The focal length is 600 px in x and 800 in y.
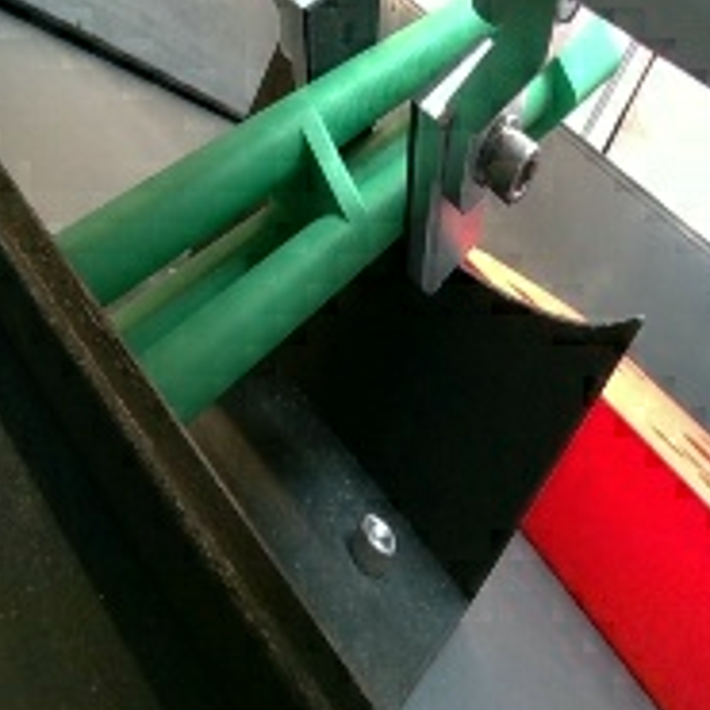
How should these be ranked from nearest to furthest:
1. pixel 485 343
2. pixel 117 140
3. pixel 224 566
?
pixel 224 566 < pixel 485 343 < pixel 117 140

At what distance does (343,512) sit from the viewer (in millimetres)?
149

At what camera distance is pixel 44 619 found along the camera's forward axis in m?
0.091

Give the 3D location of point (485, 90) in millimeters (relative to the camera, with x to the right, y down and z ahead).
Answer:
(23, -36, 105)

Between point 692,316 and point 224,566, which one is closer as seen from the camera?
point 224,566

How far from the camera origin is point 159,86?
362 mm

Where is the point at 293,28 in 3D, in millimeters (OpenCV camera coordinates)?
(-13, -53, 127)

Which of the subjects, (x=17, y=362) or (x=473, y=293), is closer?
(x=17, y=362)

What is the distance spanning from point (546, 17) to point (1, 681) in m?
0.108

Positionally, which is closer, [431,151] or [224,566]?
[224,566]

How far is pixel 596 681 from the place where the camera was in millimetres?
187

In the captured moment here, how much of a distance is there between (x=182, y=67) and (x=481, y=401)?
30.0cm

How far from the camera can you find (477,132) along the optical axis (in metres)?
0.108

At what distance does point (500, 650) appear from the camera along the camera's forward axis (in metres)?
0.166

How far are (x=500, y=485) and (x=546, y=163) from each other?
0.471 meters

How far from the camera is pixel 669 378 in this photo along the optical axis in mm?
513

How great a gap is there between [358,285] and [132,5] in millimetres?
256

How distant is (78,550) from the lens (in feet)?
0.337

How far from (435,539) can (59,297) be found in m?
0.108

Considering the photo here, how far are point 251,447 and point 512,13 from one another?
9.0 centimetres

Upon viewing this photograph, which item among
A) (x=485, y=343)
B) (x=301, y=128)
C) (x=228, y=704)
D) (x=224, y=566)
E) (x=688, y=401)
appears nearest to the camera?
(x=224, y=566)

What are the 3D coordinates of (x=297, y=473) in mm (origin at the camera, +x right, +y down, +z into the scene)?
(-14, 22, 148)

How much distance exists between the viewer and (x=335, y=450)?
0.167 metres
